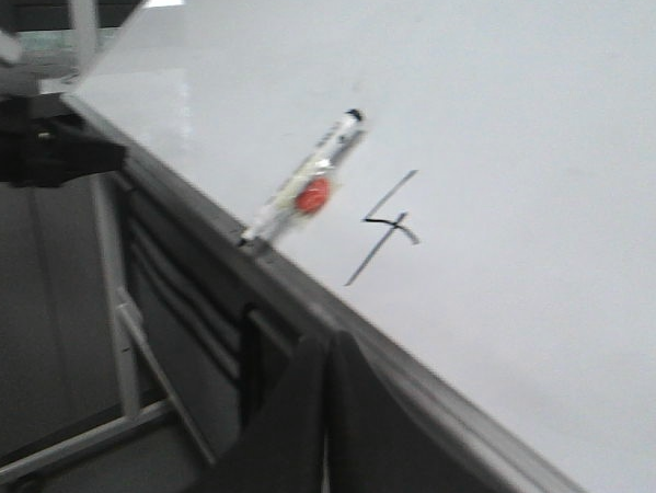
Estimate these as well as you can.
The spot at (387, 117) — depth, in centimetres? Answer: 39.7 cm.
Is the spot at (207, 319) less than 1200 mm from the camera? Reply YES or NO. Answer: YES.
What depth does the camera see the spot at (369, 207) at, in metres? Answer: 0.364 m.
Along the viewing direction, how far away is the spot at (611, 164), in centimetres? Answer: 27.8 cm.
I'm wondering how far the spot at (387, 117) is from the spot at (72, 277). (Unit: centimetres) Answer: 91.2 cm.
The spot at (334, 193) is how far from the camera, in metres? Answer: 0.393 m.
